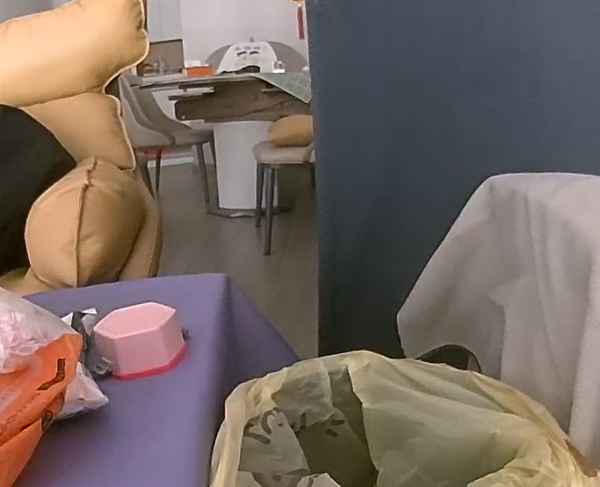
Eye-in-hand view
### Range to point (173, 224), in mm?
Depth: 3030 millimeters.

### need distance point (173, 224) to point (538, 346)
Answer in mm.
Approximately 2832 millimeters.

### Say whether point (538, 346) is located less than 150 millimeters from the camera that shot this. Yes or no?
No

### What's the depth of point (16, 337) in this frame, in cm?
29.0 centimeters, roughly.

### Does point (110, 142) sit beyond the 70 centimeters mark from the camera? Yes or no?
Yes

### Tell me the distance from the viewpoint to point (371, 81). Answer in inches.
19.7 inches, roughly.

